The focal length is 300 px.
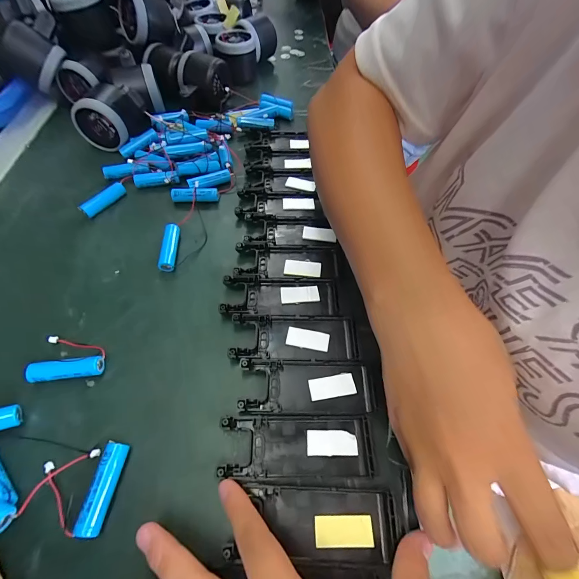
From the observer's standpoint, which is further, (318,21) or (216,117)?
(318,21)

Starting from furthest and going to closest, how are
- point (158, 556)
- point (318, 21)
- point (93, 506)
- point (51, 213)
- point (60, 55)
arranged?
1. point (318, 21)
2. point (60, 55)
3. point (51, 213)
4. point (93, 506)
5. point (158, 556)

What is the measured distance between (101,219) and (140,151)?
10.2 centimetres

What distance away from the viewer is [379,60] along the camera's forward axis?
0.696ft

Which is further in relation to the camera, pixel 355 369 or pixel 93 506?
pixel 355 369

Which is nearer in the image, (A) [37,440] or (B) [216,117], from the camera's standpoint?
(A) [37,440]

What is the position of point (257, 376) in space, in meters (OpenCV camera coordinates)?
(-0.025, 0.067, 0.234)

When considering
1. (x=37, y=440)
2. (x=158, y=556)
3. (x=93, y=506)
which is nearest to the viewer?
(x=158, y=556)

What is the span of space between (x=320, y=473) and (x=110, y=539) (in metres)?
0.134

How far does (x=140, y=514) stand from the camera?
0.627 ft

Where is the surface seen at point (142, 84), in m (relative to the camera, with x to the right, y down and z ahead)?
(-0.186, -0.259, 0.382)

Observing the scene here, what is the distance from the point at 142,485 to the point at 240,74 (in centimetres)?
56.7

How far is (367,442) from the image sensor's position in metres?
0.205

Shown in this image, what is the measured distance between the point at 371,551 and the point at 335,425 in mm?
70

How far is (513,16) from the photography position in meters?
0.164

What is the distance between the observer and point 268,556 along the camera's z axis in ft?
0.487

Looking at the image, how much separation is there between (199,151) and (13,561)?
1.218 ft

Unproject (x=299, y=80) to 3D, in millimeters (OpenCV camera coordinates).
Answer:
(17, -335, 486)

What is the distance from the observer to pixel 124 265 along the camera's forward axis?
0.954 ft

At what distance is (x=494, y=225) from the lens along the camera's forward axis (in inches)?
8.36

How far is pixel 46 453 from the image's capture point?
0.671 feet

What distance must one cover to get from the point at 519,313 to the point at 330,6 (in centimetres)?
79.4

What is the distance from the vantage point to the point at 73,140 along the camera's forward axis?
15.02 inches
